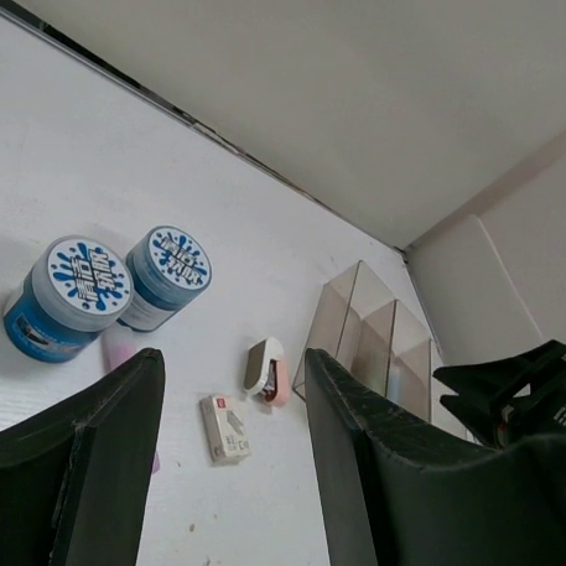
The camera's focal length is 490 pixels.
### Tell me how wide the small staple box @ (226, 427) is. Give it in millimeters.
My estimate is 32 millimeters.

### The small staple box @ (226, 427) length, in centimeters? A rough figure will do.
Probably 6 centimeters.

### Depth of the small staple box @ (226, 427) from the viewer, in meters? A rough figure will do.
It's roughly 0.40 meters from the lens.

